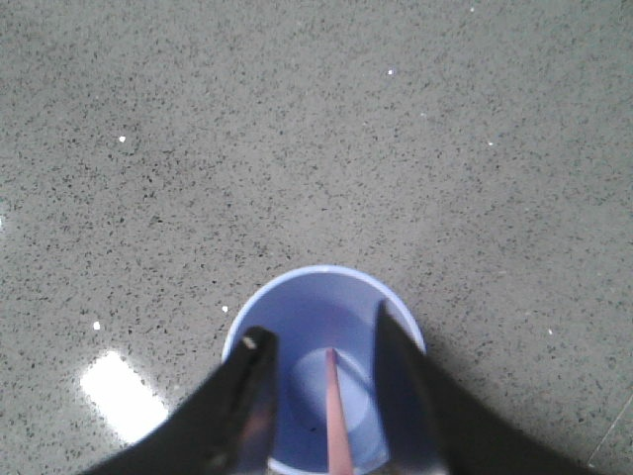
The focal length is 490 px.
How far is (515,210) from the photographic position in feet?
1.076

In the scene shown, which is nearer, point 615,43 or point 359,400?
point 359,400

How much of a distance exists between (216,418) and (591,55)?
1.370ft

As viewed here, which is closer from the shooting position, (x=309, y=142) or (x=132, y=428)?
(x=132, y=428)

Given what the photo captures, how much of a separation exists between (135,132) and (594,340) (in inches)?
13.16

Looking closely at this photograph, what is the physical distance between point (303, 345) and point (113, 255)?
14.2 centimetres

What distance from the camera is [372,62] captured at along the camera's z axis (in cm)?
38.4

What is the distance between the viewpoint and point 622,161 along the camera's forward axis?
342mm

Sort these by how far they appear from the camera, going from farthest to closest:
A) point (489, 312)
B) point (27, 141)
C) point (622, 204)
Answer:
point (27, 141)
point (622, 204)
point (489, 312)

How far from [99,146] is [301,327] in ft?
0.702

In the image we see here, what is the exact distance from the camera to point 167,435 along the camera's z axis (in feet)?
0.232

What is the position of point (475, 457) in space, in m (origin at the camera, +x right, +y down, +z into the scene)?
(0.021, 0.030, 0.063)

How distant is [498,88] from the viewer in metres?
0.371

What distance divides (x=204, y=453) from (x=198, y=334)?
0.240m

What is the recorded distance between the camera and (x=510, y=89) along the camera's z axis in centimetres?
37.0

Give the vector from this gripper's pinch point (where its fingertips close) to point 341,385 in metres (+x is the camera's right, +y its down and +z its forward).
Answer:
(0.013, 0.060, 0.164)

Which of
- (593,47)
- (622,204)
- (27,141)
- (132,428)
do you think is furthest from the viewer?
(593,47)

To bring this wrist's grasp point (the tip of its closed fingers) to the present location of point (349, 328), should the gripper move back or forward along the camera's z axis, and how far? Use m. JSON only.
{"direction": "forward", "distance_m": 0.129}

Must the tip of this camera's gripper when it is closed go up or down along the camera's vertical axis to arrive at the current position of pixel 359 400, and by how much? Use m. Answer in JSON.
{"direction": "down", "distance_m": 0.067}

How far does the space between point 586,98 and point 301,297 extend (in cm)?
28.6

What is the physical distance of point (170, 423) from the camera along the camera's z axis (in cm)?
7.5

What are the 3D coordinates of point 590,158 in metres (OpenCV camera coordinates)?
(0.194, -0.047, 0.344)

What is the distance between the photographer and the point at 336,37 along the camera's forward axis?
39.6 cm

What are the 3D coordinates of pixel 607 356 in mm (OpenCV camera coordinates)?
(172, 76, 287)

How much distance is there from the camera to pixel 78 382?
28.6 centimetres

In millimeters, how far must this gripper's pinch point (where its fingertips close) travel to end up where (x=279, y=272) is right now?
197

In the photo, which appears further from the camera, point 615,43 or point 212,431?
point 615,43
